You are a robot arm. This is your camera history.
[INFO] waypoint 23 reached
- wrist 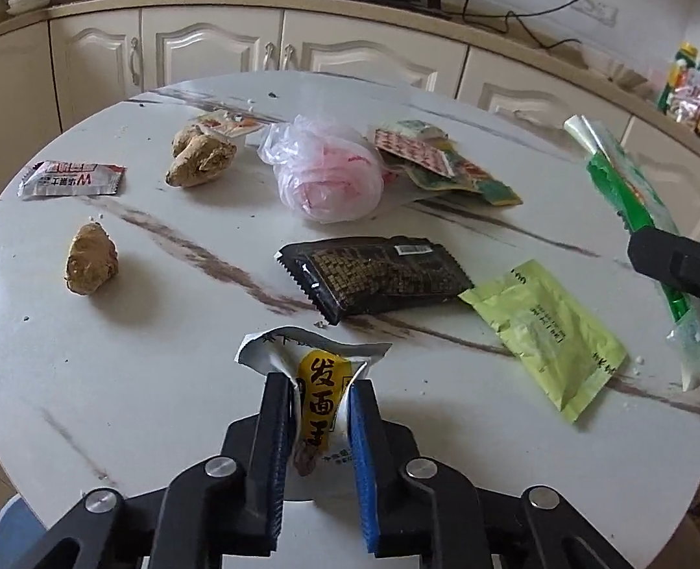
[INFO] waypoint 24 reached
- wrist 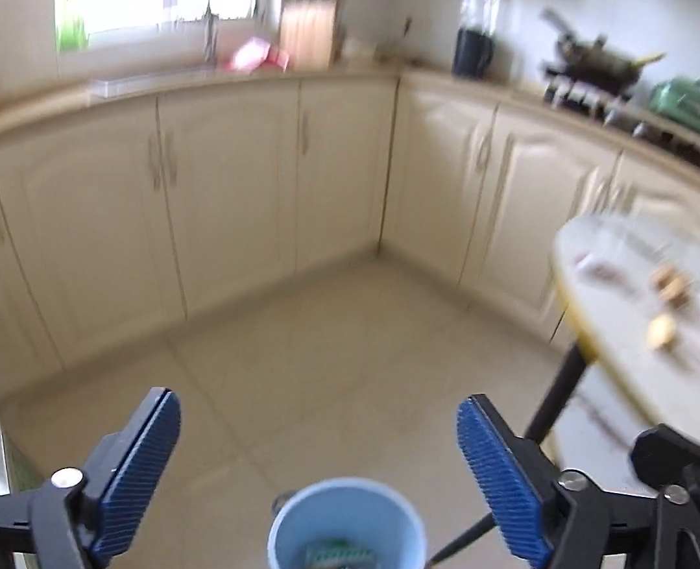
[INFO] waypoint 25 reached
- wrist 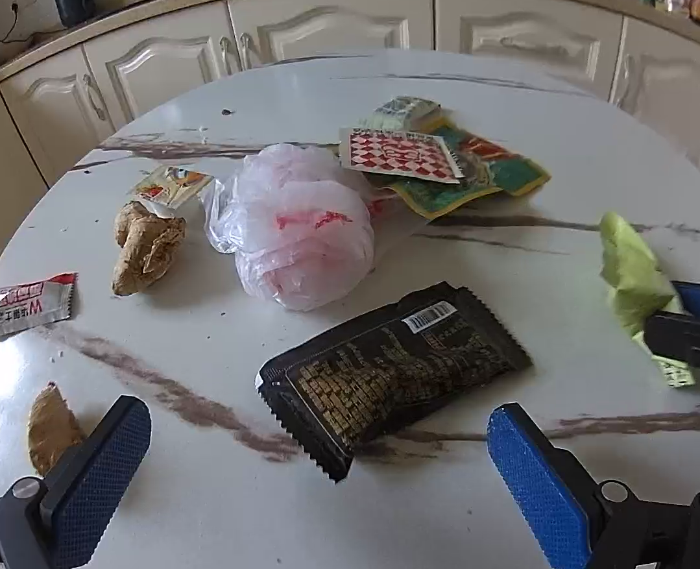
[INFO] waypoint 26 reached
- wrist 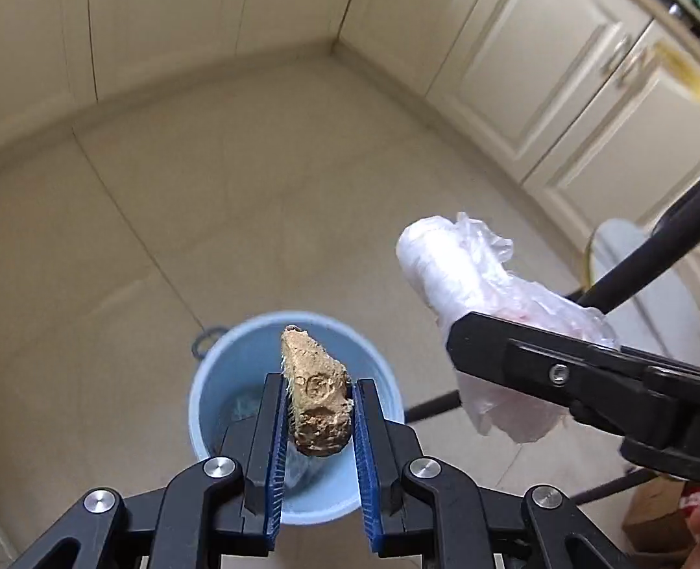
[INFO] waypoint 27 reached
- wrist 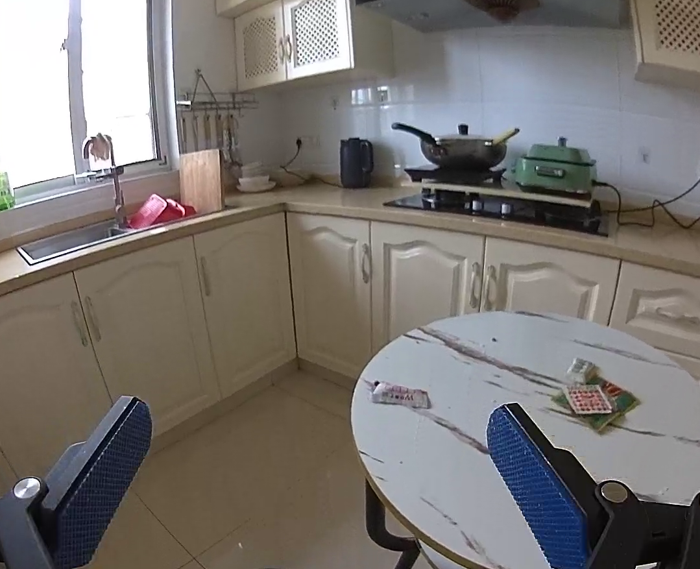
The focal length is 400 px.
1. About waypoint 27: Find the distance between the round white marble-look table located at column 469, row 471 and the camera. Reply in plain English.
The distance from the camera to the round white marble-look table located at column 469, row 471 is 387 mm.
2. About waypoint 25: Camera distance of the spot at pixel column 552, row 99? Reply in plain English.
The image puts the spot at pixel column 552, row 99 at a depth of 334 mm.
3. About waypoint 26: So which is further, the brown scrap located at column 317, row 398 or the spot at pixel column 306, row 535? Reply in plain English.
As for the brown scrap located at column 317, row 398 and the spot at pixel column 306, row 535, the farther away is the spot at pixel column 306, row 535.
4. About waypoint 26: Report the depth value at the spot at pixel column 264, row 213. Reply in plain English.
The image puts the spot at pixel column 264, row 213 at a depth of 1006 mm.
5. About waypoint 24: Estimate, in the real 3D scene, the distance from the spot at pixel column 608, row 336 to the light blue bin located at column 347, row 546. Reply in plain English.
In the real scene, the spot at pixel column 608, row 336 and the light blue bin located at column 347, row 546 are separated by 688 mm, point to point.
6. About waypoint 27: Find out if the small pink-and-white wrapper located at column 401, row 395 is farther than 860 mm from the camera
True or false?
False.
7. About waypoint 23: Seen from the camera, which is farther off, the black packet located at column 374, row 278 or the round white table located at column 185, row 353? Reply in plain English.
Between the black packet located at column 374, row 278 and the round white table located at column 185, row 353, the greater distance from the camera belongs to the black packet.
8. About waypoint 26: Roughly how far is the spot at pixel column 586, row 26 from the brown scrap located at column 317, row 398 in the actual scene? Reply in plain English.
The spot at pixel column 586, row 26 and the brown scrap located at column 317, row 398 sit about 1284 mm from each other.
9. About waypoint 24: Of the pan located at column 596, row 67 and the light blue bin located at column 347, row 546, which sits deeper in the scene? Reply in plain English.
Checking the pan located at column 596, row 67 against the light blue bin located at column 347, row 546, the farther from the camera turns out to be the pan.
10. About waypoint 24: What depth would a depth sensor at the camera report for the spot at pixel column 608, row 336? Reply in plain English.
The estimated depth of the spot at pixel column 608, row 336 from the camera is 393 mm.
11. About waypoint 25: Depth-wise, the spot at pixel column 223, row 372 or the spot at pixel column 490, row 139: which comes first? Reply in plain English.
Out of the spot at pixel column 223, row 372 and the spot at pixel column 490, row 139, closest to the camera is the spot at pixel column 223, row 372.
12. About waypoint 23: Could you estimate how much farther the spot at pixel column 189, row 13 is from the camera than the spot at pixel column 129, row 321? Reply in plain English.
The distance from the camera to the spot at pixel column 189, row 13 exceeds that to the spot at pixel column 129, row 321 by 729 mm.
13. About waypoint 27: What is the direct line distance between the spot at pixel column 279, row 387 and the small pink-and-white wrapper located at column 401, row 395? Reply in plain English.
The segment joining the spot at pixel column 279, row 387 and the small pink-and-white wrapper located at column 401, row 395 has a length of 1426 mm.
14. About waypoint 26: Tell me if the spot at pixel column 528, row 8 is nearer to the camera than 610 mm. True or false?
False.
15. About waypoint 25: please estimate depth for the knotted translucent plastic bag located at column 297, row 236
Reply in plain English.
Judging by eye, the knotted translucent plastic bag located at column 297, row 236 is 168 mm from the camera.
